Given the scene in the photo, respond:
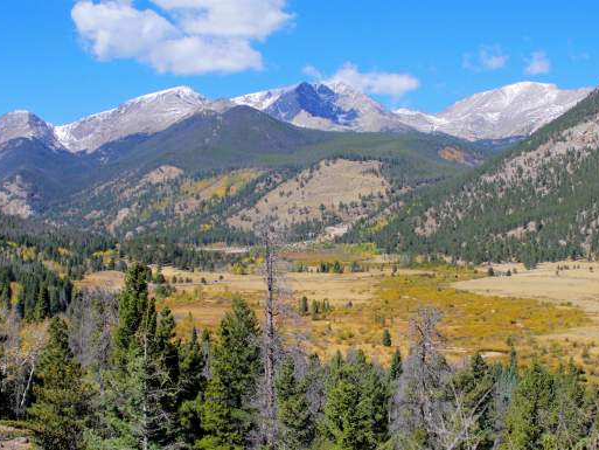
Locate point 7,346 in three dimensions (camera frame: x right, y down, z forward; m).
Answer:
(-30.41, 12.66, 65.02)

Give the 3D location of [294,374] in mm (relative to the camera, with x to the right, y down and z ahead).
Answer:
(-325, 10132, 43017)

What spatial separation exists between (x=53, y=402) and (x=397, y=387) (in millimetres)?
28069

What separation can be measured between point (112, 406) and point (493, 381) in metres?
37.1

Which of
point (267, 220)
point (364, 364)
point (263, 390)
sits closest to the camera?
point (267, 220)

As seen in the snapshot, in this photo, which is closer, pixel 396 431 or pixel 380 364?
pixel 396 431

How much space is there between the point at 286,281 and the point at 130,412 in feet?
23.9

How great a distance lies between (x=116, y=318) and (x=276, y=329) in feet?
84.1

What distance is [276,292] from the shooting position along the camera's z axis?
2266 cm

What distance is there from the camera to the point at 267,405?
2275 centimetres

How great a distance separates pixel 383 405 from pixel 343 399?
30.4ft

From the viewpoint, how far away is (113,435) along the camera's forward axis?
25.8 m

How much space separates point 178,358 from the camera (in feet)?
123

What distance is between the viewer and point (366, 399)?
3545cm

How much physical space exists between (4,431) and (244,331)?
54.0 feet

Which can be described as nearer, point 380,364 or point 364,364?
point 364,364

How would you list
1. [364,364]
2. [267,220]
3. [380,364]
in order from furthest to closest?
1. [380,364]
2. [364,364]
3. [267,220]

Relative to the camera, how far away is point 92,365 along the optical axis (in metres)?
43.5

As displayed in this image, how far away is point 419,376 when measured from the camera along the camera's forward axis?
28.6 m

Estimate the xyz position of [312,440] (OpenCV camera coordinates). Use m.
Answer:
(0.79, 13.37, 39.53)

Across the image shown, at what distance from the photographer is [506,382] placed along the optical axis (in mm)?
61225

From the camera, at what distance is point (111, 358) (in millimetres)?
32961

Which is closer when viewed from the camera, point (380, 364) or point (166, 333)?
point (166, 333)
